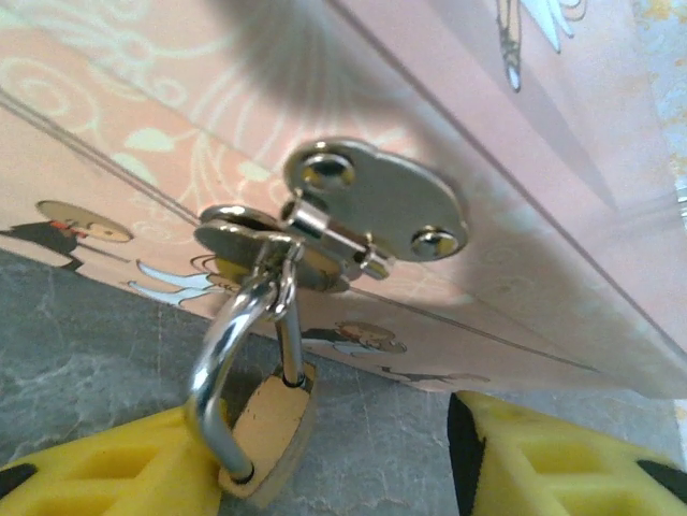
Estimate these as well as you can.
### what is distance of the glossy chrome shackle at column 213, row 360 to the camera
approx. 5.3 cm

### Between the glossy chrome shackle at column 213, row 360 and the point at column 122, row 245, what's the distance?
approx. 3.1 cm

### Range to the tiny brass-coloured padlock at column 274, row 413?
approx. 8.8 cm

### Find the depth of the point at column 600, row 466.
approx. 6.3 cm

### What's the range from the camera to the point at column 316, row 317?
approx. 8.8 cm

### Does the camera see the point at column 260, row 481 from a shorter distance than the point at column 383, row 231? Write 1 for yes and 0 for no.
0

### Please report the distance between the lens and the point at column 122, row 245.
approx. 7.0 cm

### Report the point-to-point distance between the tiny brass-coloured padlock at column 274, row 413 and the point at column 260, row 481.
approx. 1.3 cm

